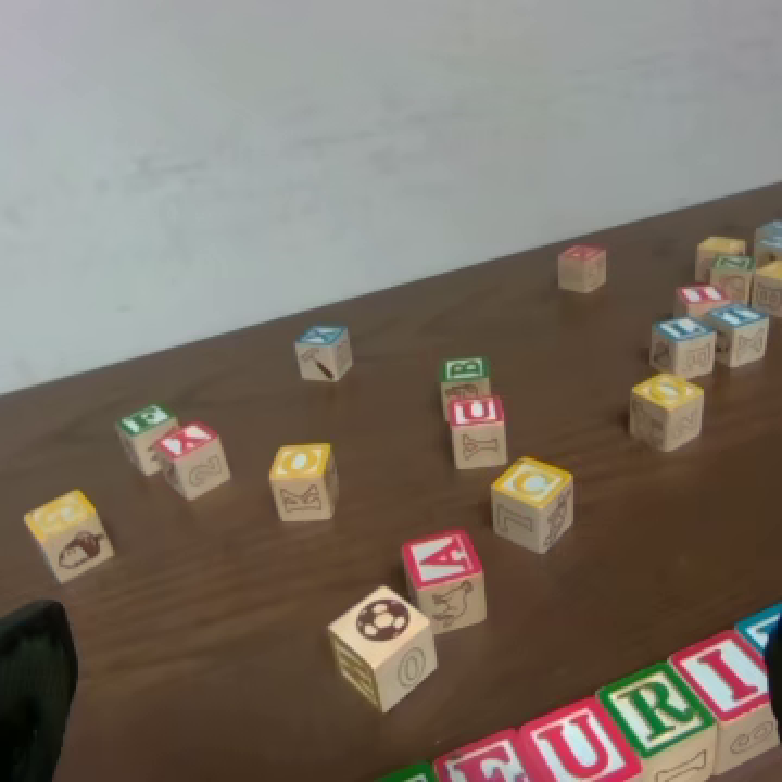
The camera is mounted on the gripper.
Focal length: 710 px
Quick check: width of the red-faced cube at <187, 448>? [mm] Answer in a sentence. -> To fit around the red-faced cube at <187, 448>, the fingers should spread 36 mm.
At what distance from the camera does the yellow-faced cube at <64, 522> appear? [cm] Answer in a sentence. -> The yellow-faced cube at <64, 522> appears at a camera distance of 35.9 cm.
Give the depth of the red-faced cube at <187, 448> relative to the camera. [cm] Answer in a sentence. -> Along the camera's viewing axis, the red-faced cube at <187, 448> is 40.6 cm out.
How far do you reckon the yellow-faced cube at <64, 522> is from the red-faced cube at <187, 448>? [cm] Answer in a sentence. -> The straight-line distance between the yellow-faced cube at <64, 522> and the red-faced cube at <187, 448> is 7.6 cm.
